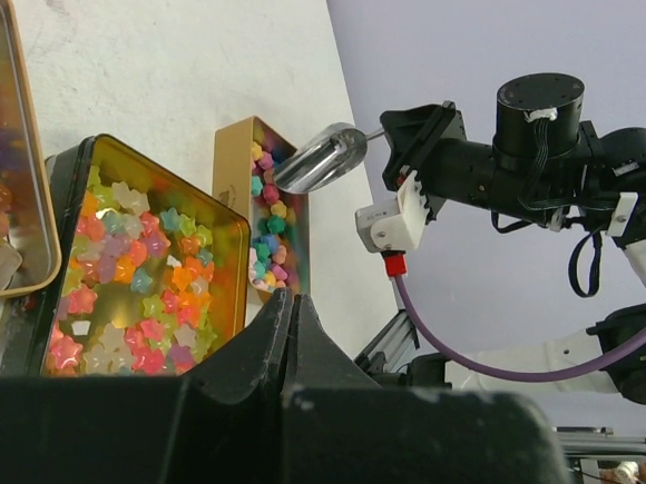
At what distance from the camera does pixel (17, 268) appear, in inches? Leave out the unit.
10.0
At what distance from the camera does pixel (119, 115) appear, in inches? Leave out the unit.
14.5
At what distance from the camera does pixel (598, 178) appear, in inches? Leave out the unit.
13.4
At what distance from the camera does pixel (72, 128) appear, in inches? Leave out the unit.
12.8
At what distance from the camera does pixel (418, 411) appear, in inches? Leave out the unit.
1.2
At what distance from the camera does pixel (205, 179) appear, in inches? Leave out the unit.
17.8
